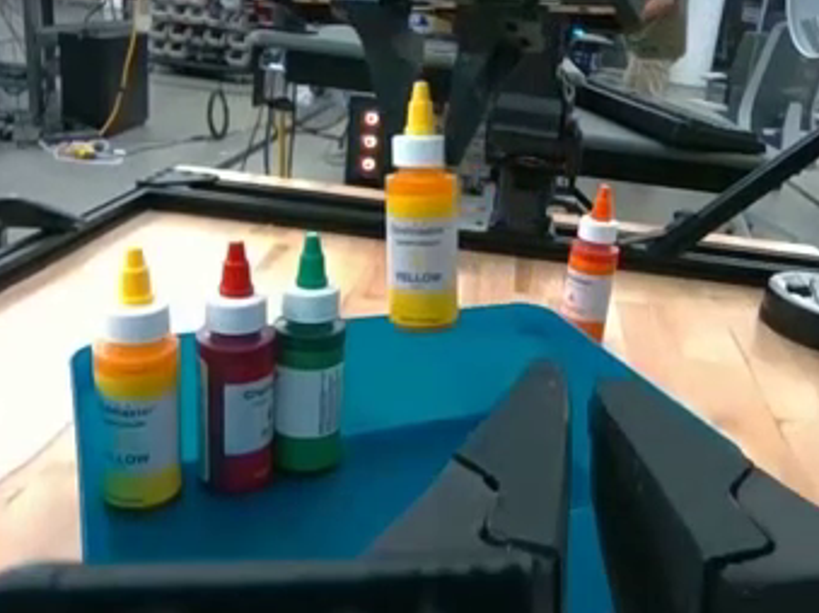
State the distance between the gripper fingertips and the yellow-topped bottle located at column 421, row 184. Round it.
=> Something like 28 cm.
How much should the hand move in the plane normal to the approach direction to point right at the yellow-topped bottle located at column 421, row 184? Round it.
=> Move 6 cm left and 4 cm down.
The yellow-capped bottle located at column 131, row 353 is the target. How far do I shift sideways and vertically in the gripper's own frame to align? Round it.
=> The gripper should go 18 cm left and 10 cm down.
